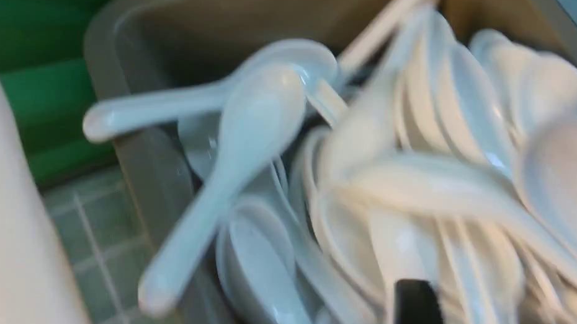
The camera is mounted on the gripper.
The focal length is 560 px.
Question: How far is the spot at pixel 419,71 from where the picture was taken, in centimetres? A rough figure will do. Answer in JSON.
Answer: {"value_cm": 25}

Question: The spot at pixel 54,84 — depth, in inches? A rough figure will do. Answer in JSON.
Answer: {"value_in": 11}

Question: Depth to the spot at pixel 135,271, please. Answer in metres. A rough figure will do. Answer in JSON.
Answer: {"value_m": 0.31}

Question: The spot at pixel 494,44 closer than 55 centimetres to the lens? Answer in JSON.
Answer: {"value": true}

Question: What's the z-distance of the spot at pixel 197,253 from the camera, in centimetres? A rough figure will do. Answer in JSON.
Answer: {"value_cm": 21}

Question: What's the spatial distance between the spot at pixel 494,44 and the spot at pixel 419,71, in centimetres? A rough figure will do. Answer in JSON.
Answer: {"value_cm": 4}

